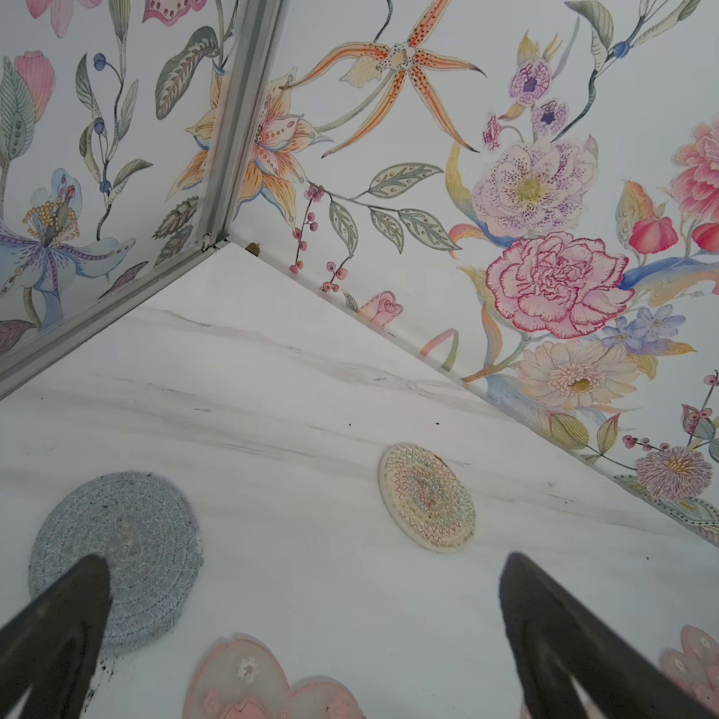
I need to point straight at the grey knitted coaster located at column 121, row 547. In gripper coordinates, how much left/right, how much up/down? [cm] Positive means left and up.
(+12.2, -14.7)
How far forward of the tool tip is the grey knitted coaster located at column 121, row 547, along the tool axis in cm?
12.9
